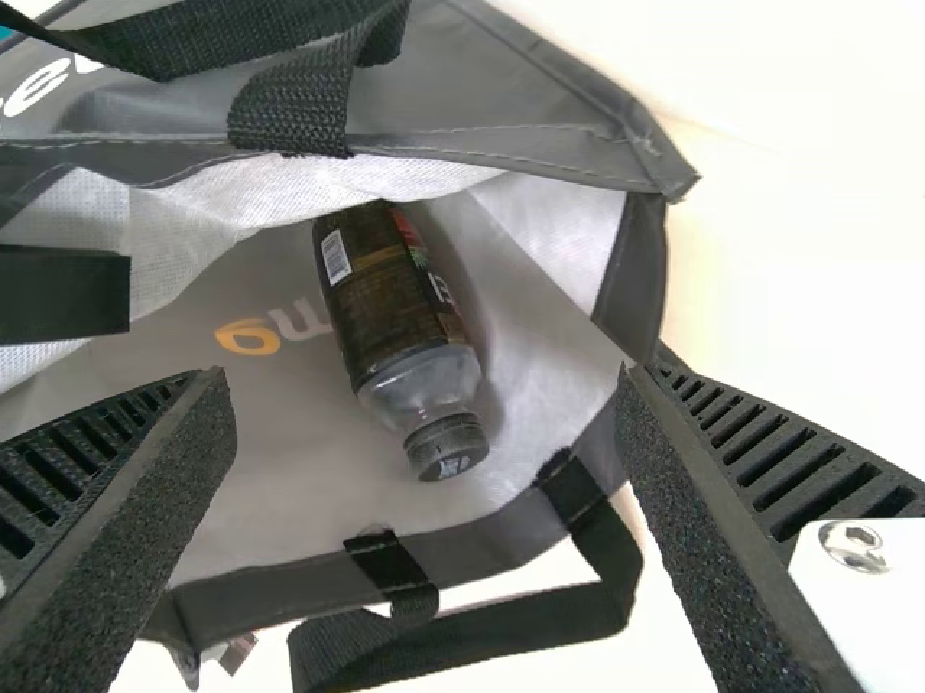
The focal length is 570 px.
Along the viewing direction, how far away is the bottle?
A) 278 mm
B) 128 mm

A

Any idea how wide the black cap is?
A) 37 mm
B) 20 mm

A

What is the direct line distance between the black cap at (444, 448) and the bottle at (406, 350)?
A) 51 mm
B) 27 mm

A

